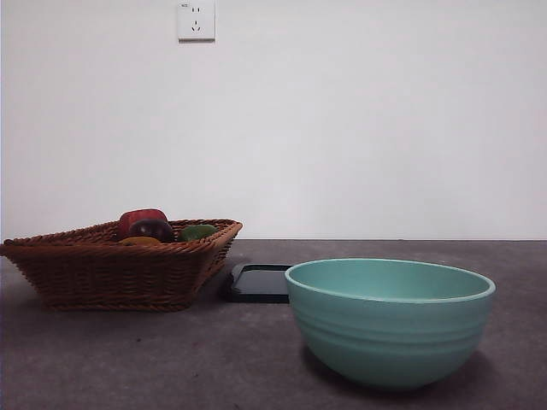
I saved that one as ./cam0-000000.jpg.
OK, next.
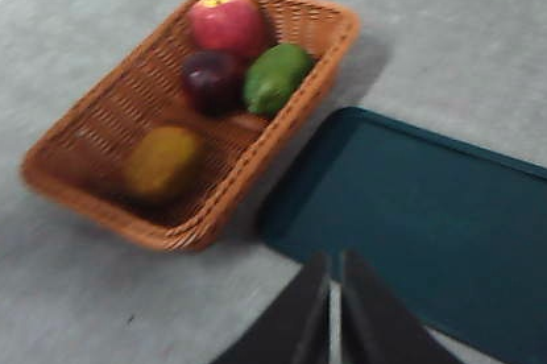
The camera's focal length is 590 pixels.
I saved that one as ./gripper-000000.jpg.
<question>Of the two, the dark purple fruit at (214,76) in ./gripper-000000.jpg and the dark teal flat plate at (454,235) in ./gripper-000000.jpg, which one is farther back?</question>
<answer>The dark purple fruit.</answer>
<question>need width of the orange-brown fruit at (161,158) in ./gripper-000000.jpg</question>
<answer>5.7 cm.</answer>
